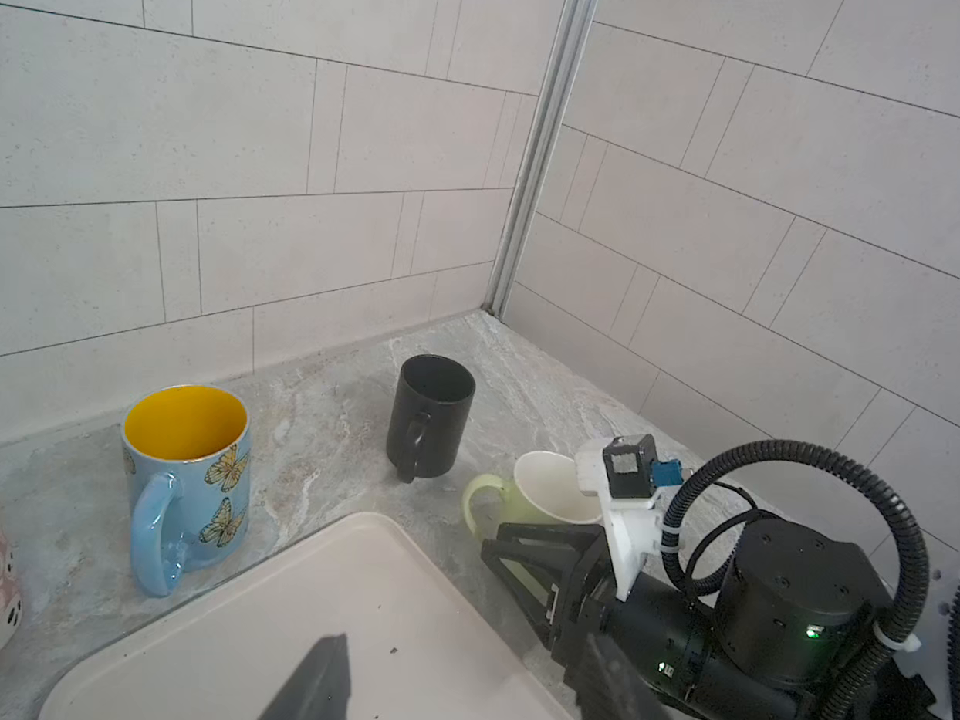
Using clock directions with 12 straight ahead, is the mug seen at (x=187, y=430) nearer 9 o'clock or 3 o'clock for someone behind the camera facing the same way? 9 o'clock
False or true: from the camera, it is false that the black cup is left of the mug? true
